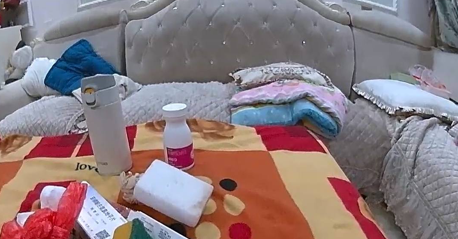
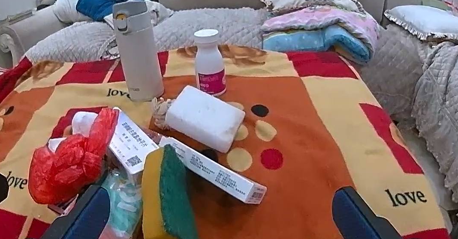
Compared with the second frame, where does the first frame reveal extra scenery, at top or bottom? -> top
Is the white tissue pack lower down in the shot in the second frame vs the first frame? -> no
